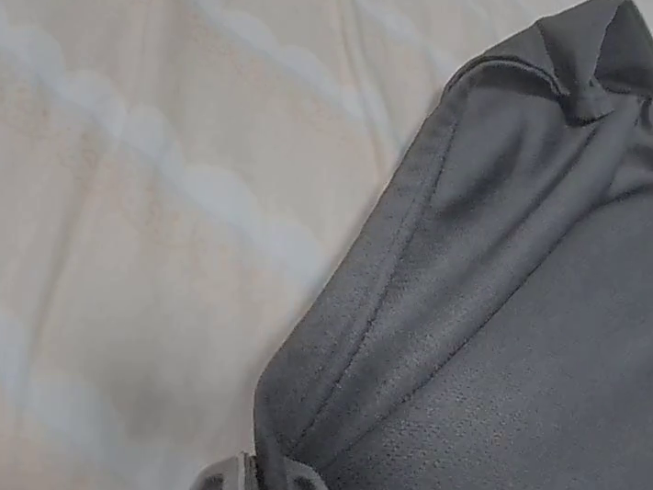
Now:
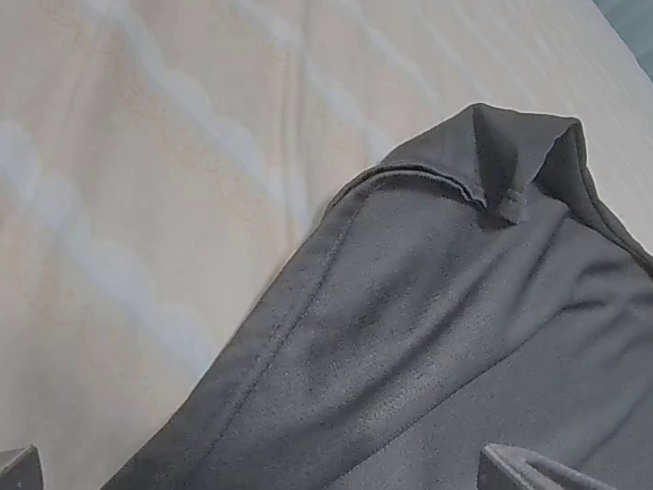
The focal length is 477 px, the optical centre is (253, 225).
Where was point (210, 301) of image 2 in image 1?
[313, 213]
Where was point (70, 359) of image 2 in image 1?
[187, 280]
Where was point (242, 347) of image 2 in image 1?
[353, 253]
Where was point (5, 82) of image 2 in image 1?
[76, 36]
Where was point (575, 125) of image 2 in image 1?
[631, 9]
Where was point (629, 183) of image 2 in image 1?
out of view
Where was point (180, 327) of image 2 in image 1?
[289, 239]
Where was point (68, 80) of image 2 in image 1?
[135, 28]
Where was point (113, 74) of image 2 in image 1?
[177, 18]
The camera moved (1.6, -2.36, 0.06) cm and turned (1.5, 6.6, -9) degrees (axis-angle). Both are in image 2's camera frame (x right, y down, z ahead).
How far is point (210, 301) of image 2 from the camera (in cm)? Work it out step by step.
Match in image 1: (313, 213)
Lens distortion: small
Corrected for the turn = (313, 213) rotated by (-1.5, -6.6, 9) degrees = (258, 231)
Parallax in y = 231 - 301 = -70 px
Pixels from centre = 231 - 225 = 6 px
Depth = (focal length * move down - pixels from centre * move ahead) / parallax = (477 * (-2.36) - 6 * 0.06) / (-70) = (-1125.72 - 0.36) / (-70) = -1126.08 / (-70) = 16.1 cm
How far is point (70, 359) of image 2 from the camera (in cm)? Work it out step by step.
Match in image 1: (187, 280)
Lens distortion: too large to triangulate
Depth ≈ 12.7 cm
